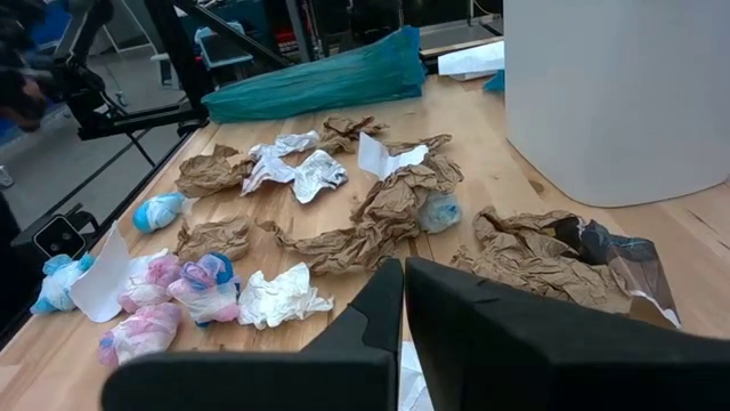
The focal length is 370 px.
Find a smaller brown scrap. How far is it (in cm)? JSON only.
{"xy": [217, 235], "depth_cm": 37.8}
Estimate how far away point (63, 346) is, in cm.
31.0
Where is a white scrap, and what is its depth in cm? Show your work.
Location: (280, 300)
Edges: (239, 304), (316, 289)
Size in pixels = √((316 - 239)² + (304 - 289)²) = 78 px
Actual size ≈ 6.5 cm
Depth = focal length × actual size / size in pixels = 370 × 6.5 / 78 = 30.8 cm
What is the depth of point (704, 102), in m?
0.27
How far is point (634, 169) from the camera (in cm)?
30.2
